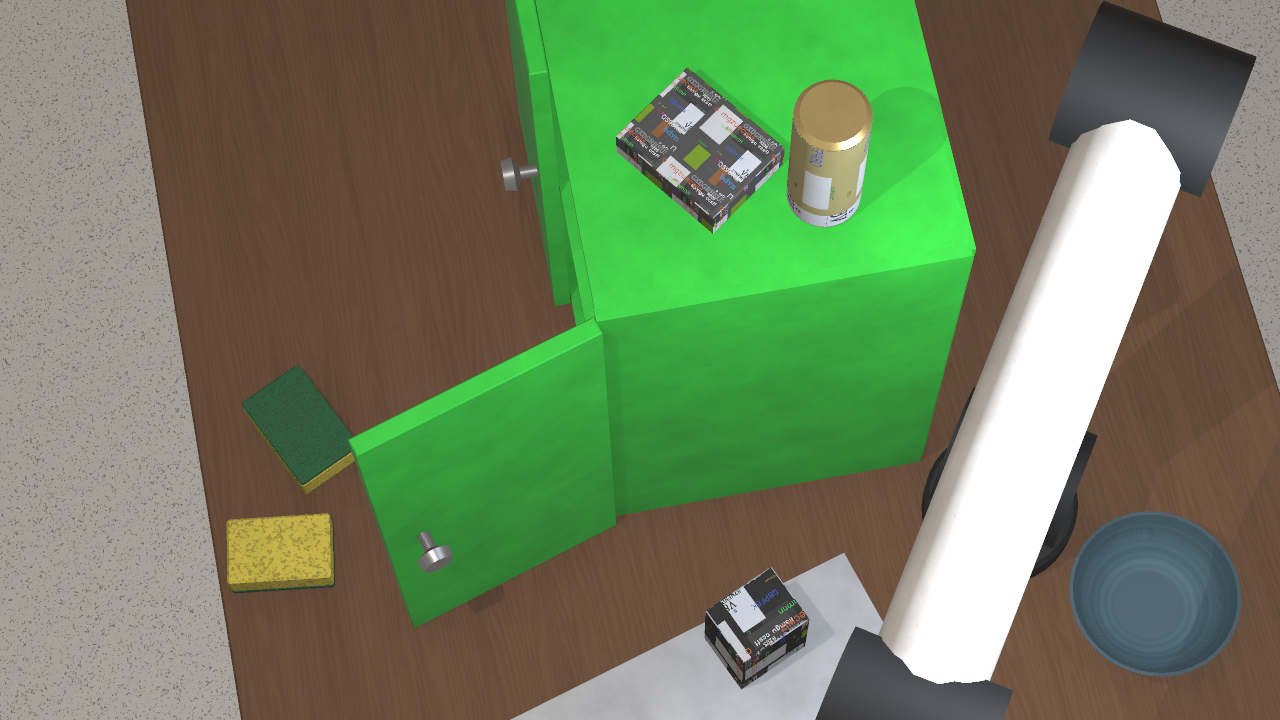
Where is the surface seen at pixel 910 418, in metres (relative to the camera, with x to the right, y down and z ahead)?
(0.222, 0.048, 2.224)

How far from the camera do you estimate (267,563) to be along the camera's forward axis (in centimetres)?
227.8

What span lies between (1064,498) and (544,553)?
0.441 meters

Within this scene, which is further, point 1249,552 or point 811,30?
point 1249,552

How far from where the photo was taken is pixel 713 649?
2.272m

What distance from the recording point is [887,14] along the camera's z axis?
6.512ft

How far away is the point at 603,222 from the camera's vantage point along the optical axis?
6.327ft

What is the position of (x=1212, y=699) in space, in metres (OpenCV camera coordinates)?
(0.477, 0.283, 2.258)

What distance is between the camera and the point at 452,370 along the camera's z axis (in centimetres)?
237.2

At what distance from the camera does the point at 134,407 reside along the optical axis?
311.0 cm

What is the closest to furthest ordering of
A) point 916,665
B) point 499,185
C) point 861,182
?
1. point 916,665
2. point 861,182
3. point 499,185

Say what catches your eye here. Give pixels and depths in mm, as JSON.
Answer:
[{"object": "box", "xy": [700, 150], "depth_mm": 1917}, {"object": "can", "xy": [828, 152], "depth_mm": 1805}]

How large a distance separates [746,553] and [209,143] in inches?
24.32

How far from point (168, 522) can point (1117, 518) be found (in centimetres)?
122.2

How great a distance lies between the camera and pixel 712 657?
2.275 metres

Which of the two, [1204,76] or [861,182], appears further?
[861,182]

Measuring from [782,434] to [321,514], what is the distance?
40.2 centimetres

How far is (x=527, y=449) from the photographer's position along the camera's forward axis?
2.033m
